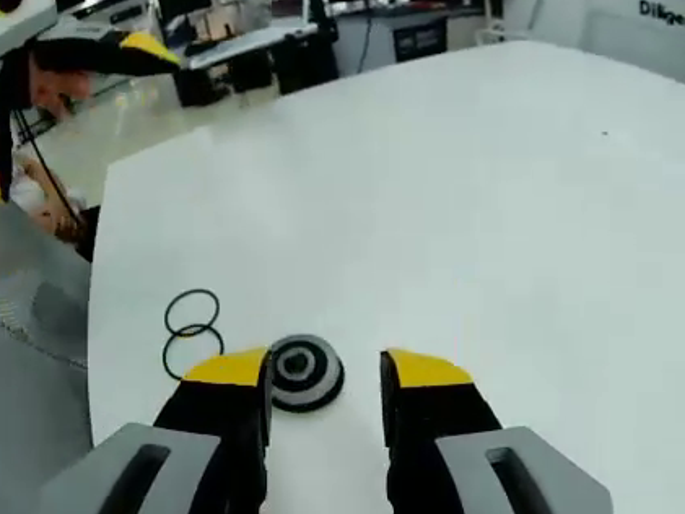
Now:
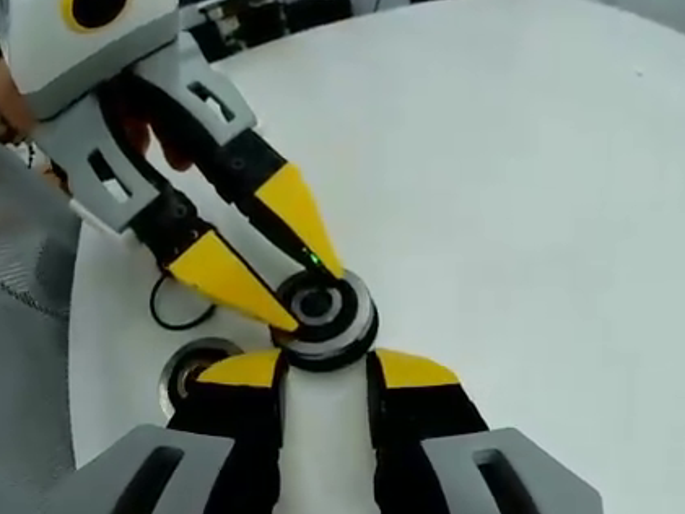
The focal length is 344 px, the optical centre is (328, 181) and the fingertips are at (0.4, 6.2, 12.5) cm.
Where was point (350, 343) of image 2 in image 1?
[321, 395]
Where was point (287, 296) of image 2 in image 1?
[274, 357]
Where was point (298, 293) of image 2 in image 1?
[282, 355]
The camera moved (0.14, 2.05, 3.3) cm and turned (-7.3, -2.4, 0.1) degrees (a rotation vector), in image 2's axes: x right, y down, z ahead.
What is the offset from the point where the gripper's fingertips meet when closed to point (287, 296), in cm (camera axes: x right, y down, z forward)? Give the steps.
Match in image 1: (274, 357)
Lens distortion: too large to triangulate
Depth ≈ 13.1 cm
Right of the camera ≈ -1.6 cm
Down from the camera ≈ 4.6 cm
Offset = (right, down, depth) − fingertips = (-1.6, 4.6, 13.1) − (0.4, 6.2, 12.5) = (-2.0, -1.6, 0.6) cm
Is that point where the fingertips would close? maybe
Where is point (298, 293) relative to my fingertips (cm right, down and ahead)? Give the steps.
Match in image 1: (282, 355)
Lens distortion: too large to triangulate
Depth ≈ 13.1 cm
Right of the camera ≈ -1.2 cm
Down from the camera ≈ 4.5 cm
Offset = (right, down, depth) − fingertips = (-1.2, 4.5, 13.1) − (0.4, 6.2, 12.5) = (-1.6, -1.7, 0.6) cm
Is that point where the fingertips would close? maybe
